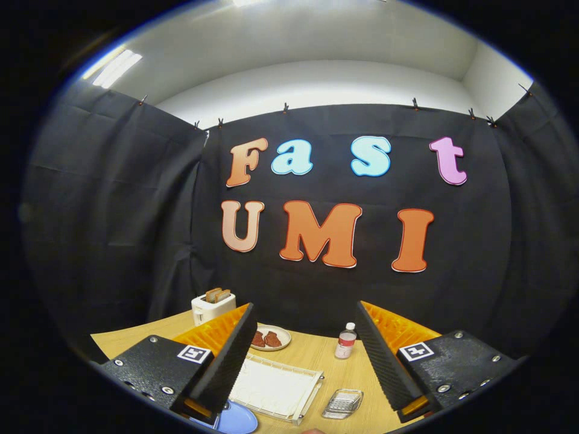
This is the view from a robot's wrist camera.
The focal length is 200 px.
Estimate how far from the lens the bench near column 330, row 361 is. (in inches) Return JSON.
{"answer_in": 19.0}

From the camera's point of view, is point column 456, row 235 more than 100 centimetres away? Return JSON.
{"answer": false}

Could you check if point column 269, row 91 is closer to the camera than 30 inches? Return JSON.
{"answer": false}

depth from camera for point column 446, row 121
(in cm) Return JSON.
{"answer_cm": 65.0}

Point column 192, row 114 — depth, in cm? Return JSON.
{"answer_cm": 158.3}

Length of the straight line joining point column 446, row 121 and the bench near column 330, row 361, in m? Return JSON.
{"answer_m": 1.333}

